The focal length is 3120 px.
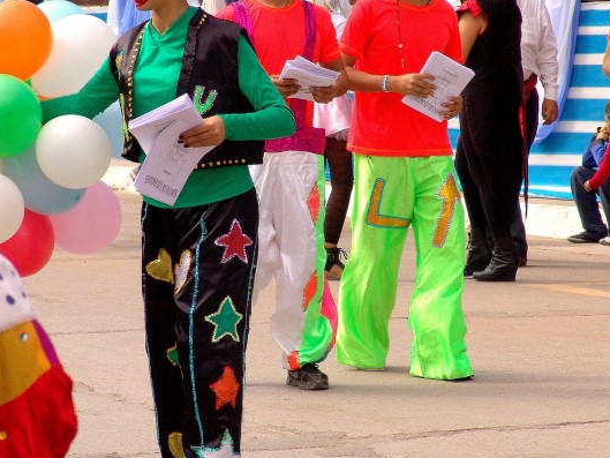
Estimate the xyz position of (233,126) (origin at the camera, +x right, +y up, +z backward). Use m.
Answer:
(-0.21, 0.30, -9.13)

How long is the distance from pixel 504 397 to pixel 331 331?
997 mm

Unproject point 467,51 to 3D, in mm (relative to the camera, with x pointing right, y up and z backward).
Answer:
(1035, 1131, -19885)

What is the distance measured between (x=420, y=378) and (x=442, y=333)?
0.34 metres

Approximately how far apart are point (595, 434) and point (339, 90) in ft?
6.80

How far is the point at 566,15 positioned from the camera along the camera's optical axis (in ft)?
88.4

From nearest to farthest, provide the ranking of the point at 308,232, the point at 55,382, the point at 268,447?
the point at 55,382, the point at 268,447, the point at 308,232

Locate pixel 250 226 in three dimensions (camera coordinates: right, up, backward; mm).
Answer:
(-165, 7, -9484)

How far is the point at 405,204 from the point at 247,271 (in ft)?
15.9

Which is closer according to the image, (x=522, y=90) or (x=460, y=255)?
(x=460, y=255)

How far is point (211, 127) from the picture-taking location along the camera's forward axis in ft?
29.6

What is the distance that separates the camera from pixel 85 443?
455 inches

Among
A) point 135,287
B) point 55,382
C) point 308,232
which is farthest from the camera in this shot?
point 135,287

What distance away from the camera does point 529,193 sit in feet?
92.0

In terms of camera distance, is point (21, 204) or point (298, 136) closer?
point (21, 204)

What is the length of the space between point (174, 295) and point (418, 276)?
4971 millimetres

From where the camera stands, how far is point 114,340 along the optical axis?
16.0m

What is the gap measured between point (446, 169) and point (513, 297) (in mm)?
5220

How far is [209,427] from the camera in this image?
30.4 ft

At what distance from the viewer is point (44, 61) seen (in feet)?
34.5

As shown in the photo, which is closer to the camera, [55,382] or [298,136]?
[55,382]

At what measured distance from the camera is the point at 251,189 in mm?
9625

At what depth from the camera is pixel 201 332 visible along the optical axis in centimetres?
929
